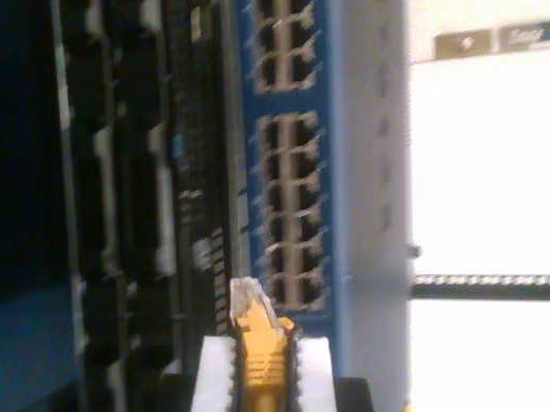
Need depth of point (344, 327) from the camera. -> 28.7cm
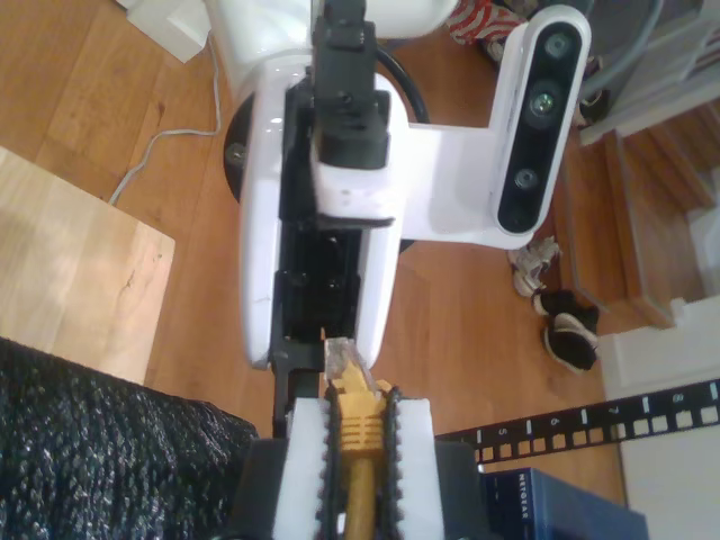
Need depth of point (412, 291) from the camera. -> 242.2cm
